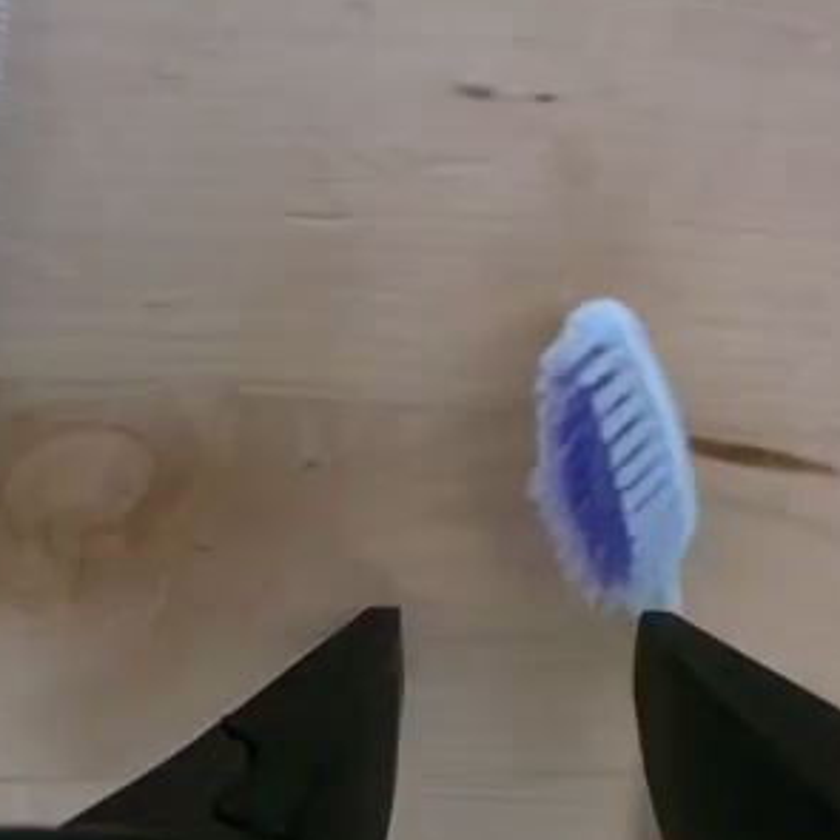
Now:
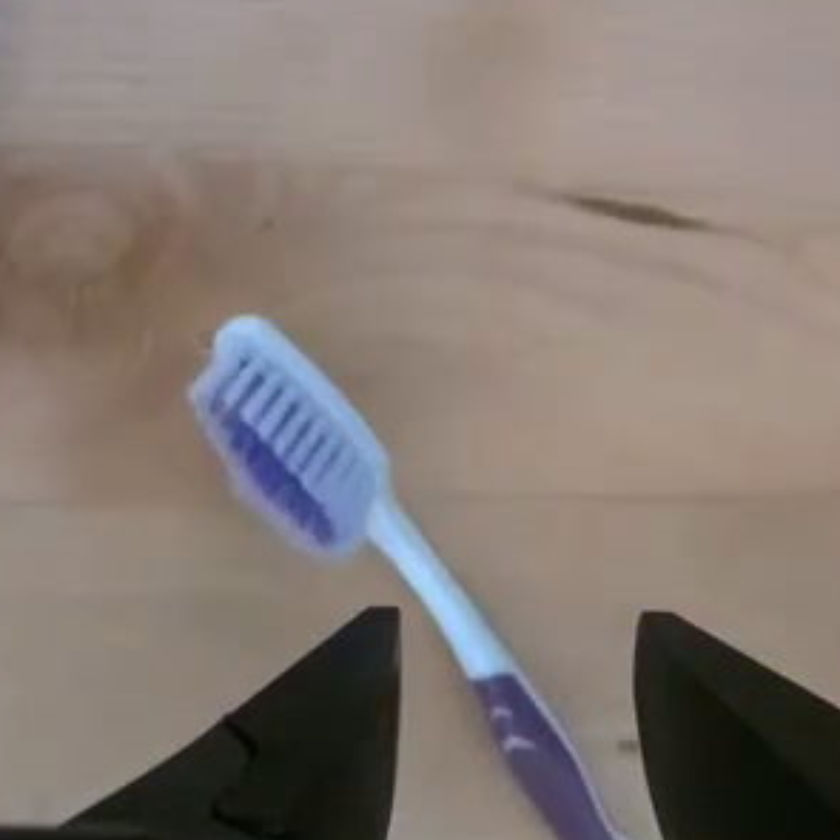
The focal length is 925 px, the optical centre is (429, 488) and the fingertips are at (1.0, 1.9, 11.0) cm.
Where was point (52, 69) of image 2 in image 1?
[66, 298]
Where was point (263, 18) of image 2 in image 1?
[318, 239]
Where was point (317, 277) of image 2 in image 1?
[370, 524]
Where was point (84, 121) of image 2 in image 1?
[100, 353]
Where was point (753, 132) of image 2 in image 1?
out of view
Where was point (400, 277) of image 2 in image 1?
[473, 523]
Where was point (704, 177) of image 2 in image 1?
[827, 416]
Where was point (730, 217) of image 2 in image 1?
out of view
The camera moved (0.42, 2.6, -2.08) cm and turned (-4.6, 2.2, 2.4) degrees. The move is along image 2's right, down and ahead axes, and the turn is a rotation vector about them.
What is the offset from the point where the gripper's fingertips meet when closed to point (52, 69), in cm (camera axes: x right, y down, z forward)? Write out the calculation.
In image 1: (66, 298)
Lens distortion: small
Corrected for the turn = (66, 298) rotated by (4.6, -2.2, -2.4) degrees = (7, 232)
Parallax in y = 232 - 69 = 163 px
Pixels from centre = 232 - 488 = -256 px
Depth = (focal length * move down - pixels from centre * move ahead) / parallax = (925 * 2.6 - (-256) * (-2.08)) / 163 = (2405 - 532.48) / 163 = 1872.52 / 163 = 11.5 cm
Right of the camera = (x - centre x) * depth / focal length = (52 - 429) * 11.5 / 925 = -4.7 cm
Down from the camera = (y - centre y) * depth / focal length = (69 - 488) * 11.5 / 925 = -5.2 cm
From the fingertips = (right, down, depth) - fingertips = (-4.7, -5.2, 11.5) - (1.0, 1.9, 11.0) = (-5.7, -7.1, 0.5) cm
Between the fingers? no
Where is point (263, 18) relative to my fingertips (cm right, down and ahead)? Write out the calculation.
In image 1: (318, 239)
Lens distortion: small
Corrected for the turn = (318, 239) rotated by (4.6, -2.2, -2.4) degrees = (266, 162)
Parallax in y = 162 - 18 = 144 px
Pixels from centre = 162 - 488 = -326 px
Depth = (focal length * move down - pixels from centre * move ahead) / parallax = (925 * 2.6 - (-326) * (-2.08)) / 144 = (2405 - 678.08) / 144 = 1726.92 / 144 = 12.0 cm
Right of the camera = (x - centre x) * depth / focal length = (263 - 429) * 12.0 / 925 = -2.2 cm
Down from the camera = (y - centre y) * depth / focal length = (18 - 488) * 12.0 / 925 = -6.1 cm
From the fingertips = (right, down, depth) - fingertips = (-2.2, -6.1, 12.0) - (1.0, 1.9, 11.0) = (-3.2, -8.0, 1.0) cm
Between the fingers? no
